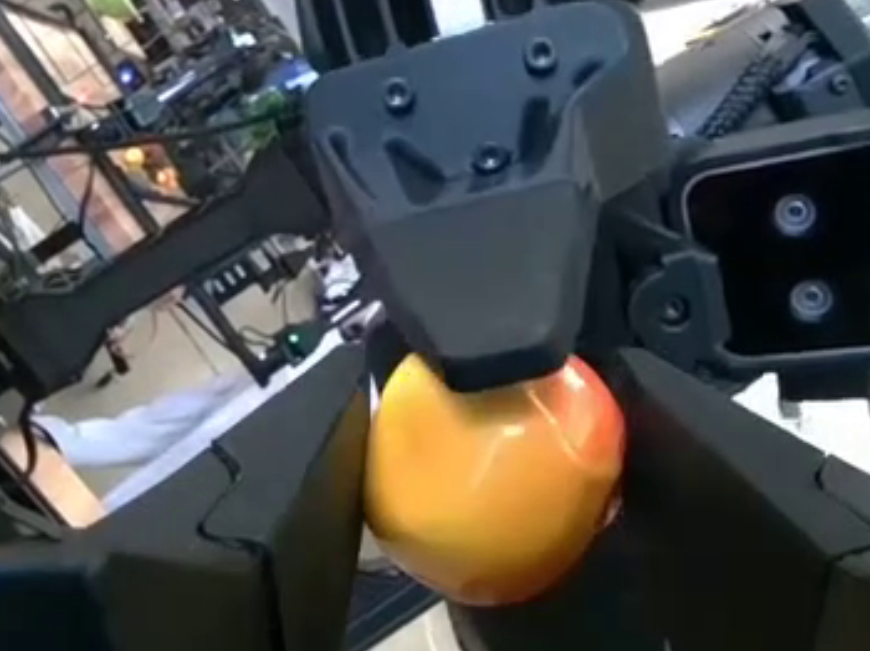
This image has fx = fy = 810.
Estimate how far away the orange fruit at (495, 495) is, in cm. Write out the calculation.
Real span ~ 2.4 cm
Opposite edges: (495, 388), (495, 605)
Span in pixels = 605 - 388 = 217 px
Depth = focal length * real span / span in pixels = 810 * 2.4 / 217 = 9.0 cm
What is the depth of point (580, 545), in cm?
9.1
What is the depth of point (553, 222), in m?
0.108
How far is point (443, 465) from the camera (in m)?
0.090
